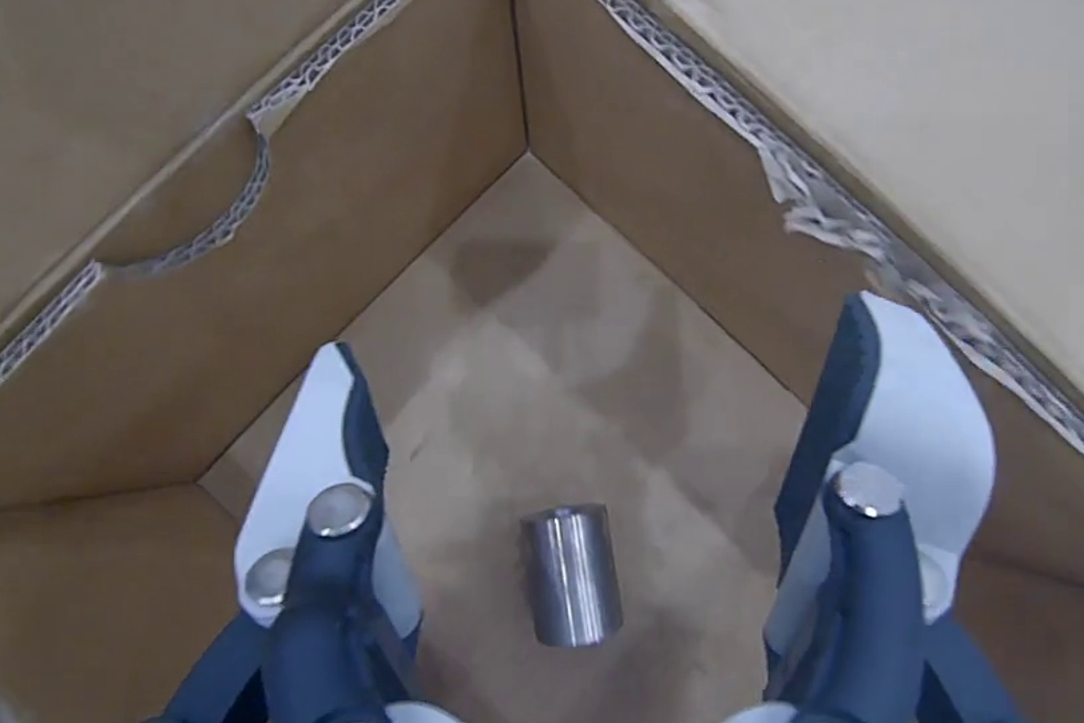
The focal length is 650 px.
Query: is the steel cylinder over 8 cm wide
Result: Nope.
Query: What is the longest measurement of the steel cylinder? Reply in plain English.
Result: About 5.3 cm.
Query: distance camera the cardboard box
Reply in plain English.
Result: About 24.4 cm.
